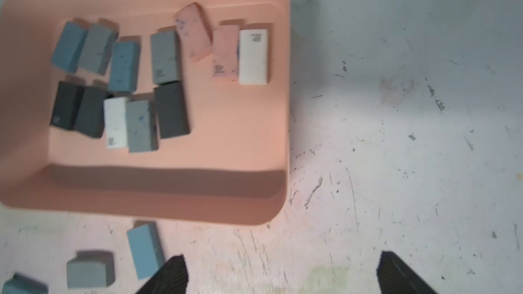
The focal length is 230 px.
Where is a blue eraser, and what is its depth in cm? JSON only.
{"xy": [142, 236], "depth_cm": 22.0}
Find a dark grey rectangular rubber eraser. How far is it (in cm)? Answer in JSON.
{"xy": [170, 101], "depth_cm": 21.5}
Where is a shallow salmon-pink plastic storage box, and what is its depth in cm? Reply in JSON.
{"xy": [214, 175], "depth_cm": 21.8}
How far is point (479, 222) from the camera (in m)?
0.18
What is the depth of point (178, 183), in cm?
22.4
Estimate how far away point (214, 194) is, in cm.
21.8
